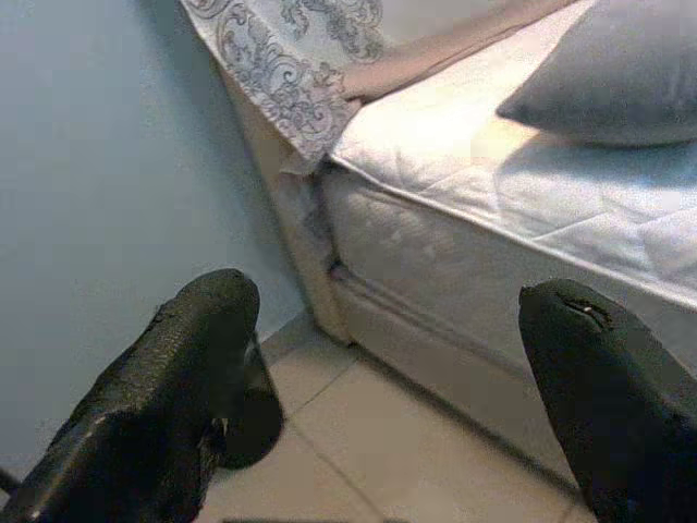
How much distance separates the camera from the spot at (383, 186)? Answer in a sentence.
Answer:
It's roughly 0.707 m from the lens.
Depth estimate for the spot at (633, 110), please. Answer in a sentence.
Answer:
I'd estimate 0.429 m.
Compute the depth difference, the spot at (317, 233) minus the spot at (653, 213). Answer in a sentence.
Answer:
The spot at (317, 233) is farther by 0.454 m.
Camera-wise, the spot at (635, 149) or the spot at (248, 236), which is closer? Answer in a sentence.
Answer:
It looks like the spot at (635, 149) is nearer.
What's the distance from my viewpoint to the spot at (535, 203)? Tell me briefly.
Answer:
Estimated at 0.527 m.
